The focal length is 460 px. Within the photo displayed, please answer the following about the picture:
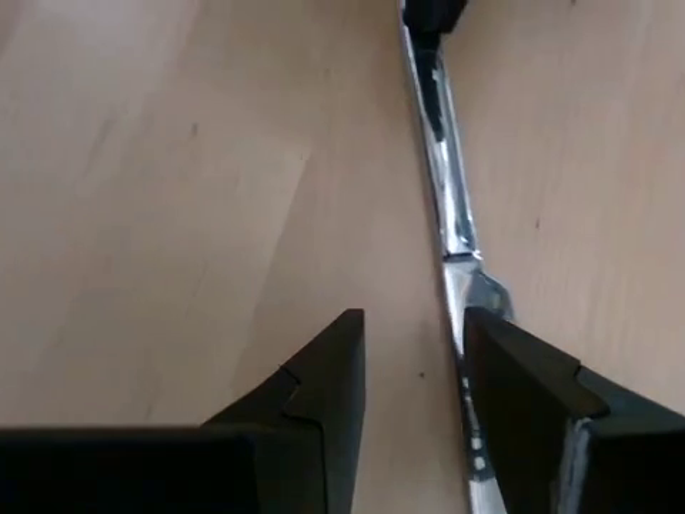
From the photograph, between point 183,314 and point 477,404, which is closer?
point 477,404

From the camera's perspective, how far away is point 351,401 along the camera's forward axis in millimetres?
81

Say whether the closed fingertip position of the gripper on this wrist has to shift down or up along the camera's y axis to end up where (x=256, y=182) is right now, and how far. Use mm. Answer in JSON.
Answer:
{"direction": "up", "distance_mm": 40}

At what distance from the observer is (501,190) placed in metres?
0.138

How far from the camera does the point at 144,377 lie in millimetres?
125

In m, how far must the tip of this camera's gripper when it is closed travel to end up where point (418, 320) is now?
0.022

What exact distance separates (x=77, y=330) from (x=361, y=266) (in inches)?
3.07

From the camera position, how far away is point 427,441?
124 mm

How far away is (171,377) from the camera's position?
0.411 ft

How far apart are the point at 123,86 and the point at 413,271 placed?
102mm

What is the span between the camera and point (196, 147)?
0.137m

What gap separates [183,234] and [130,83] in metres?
0.049

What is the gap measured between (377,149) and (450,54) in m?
0.041

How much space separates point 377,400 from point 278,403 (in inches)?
2.66

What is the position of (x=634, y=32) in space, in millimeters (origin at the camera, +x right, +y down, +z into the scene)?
(99, -76, 150)

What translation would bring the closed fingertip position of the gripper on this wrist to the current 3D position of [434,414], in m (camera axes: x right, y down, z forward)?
(0.009, 0.025, 0.017)

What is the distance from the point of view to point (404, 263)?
0.133 meters

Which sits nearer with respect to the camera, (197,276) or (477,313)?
(477,313)

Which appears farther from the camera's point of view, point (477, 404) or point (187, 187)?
point (187, 187)

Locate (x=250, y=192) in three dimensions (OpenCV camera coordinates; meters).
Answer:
(-0.026, -0.019, 0.135)

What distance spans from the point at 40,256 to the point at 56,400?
0.127ft

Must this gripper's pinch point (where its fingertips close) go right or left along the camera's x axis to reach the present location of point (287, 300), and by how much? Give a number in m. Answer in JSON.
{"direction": "left", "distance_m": 0.032}

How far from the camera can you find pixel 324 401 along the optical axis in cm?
6.4

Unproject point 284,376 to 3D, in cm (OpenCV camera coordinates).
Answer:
(-0.9, 1.8, 7.2)

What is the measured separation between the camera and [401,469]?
0.123m
